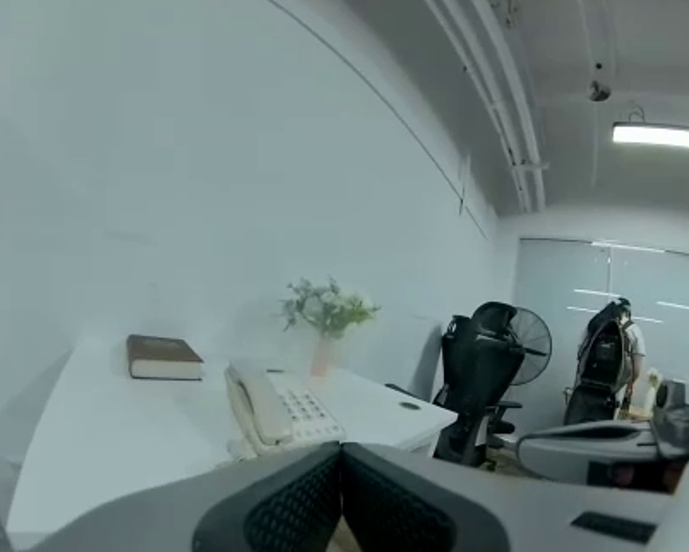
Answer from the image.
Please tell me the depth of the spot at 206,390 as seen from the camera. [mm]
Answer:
468
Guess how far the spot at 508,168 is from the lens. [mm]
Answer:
2781
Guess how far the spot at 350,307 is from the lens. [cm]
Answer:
80.9
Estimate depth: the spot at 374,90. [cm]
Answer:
124.5
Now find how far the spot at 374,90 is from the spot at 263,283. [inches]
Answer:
45.8
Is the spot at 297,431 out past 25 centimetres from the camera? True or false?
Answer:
True.
